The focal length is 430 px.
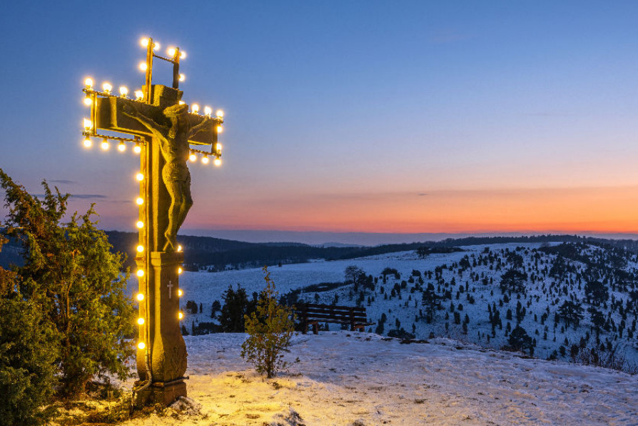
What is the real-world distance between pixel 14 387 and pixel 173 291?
3.10 meters

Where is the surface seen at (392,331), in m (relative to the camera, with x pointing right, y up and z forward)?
(4.50, -7.28, 26.40)

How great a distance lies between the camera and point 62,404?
6.64 meters

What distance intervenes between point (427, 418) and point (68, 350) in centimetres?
605

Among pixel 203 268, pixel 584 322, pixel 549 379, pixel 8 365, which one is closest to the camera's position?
pixel 8 365

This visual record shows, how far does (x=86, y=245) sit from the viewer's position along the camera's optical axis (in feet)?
23.8

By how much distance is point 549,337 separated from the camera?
2766 centimetres

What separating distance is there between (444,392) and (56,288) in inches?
300

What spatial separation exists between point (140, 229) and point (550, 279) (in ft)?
136

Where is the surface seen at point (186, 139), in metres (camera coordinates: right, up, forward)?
(-2.39, 1.32, 7.74)

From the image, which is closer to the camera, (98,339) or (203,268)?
(98,339)

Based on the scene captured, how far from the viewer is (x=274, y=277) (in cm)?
5542

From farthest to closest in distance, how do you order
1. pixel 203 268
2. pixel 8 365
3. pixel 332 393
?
pixel 203 268 > pixel 332 393 > pixel 8 365

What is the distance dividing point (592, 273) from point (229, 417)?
4807 centimetres

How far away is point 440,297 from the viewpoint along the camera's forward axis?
1332 inches

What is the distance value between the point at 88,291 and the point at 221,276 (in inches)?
1995

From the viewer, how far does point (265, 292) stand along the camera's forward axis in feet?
34.1

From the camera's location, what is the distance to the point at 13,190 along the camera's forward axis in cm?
671

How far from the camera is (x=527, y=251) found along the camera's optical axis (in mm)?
51990

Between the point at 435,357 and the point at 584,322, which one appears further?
the point at 584,322

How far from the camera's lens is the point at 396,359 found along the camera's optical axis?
40.3 ft

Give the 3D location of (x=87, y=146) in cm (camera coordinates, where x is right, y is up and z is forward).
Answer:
(-390, 111, 713)

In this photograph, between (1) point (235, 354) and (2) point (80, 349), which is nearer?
(2) point (80, 349)
